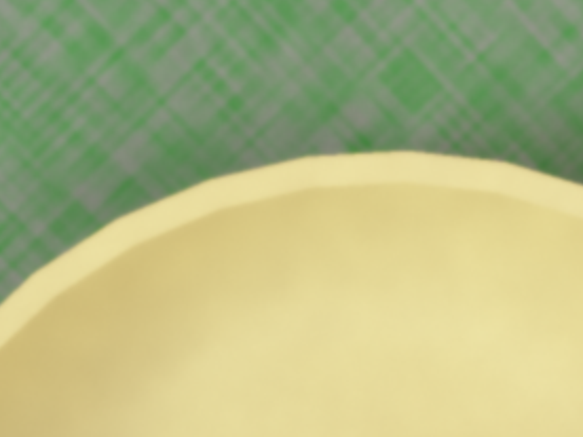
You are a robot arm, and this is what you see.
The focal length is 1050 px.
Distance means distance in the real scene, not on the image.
Let me check the distance from pixel (459, 39) to pixel (489, 9).

0.005 metres

distance camera pixel (436, 357)

0.127 metres

How far does the camera sit from pixel (446, 83)?

0.125 metres

Estimate how far from the lens pixel (489, 9) is.

0.124 metres

distance from camera to pixel (201, 127)?

0.123 metres

Report the depth value at pixel (459, 39).

0.124 metres

I'm wondering how far pixel (436, 357) is from pixel (201, 127).

0.039 metres

